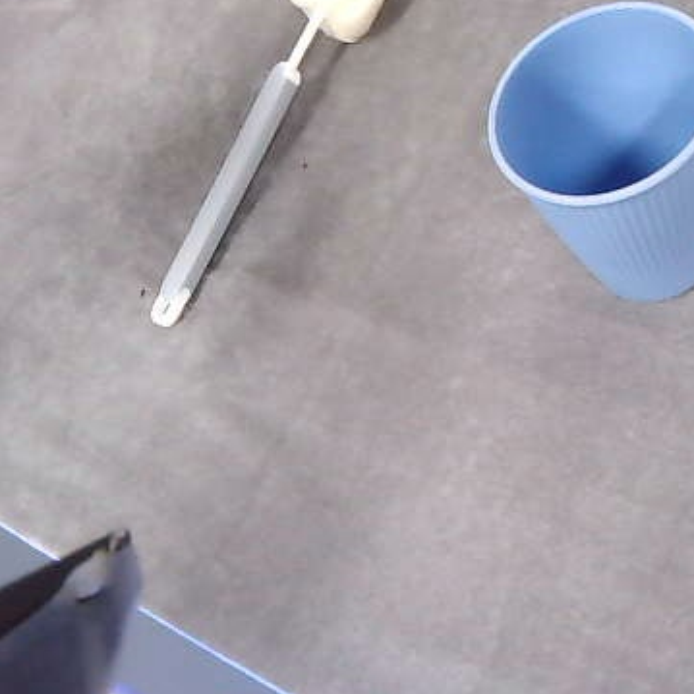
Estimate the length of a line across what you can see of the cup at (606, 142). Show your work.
Real span ~ 11.2 cm
Edge pixels: (606, 4), (606, 287)
Span in the image = 287 - 4 = 283 px
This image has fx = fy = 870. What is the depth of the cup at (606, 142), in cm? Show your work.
Depth = focal length * real span / span in the image = 870 * 11.2 / 283 = 34.4 cm
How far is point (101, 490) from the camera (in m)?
0.472
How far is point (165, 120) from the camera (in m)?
0.554
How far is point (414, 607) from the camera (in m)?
0.382
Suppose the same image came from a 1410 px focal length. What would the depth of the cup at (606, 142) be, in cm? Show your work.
Depth = focal length * real span / span in the image = 1410 * 11.2 / 283 = 55.8 cm
